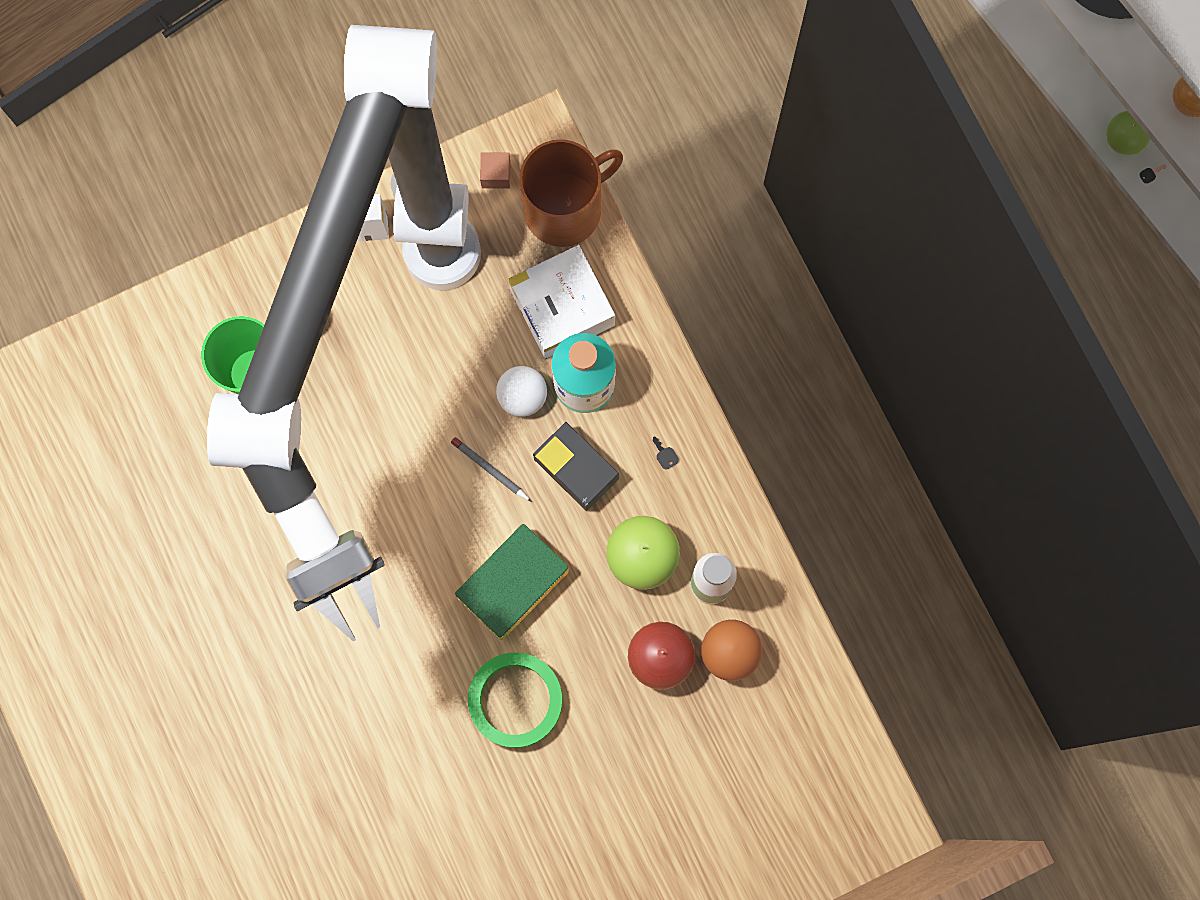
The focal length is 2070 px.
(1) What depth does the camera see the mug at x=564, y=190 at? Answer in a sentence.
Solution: I'd estimate 2.38 meters.
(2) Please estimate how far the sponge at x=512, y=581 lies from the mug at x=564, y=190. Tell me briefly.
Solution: Around 0.46 meters.
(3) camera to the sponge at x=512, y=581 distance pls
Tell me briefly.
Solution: Roughly 2.26 meters from the viewpoint.
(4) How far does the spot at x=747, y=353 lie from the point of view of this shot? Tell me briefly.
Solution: Depth: 3.23 meters.
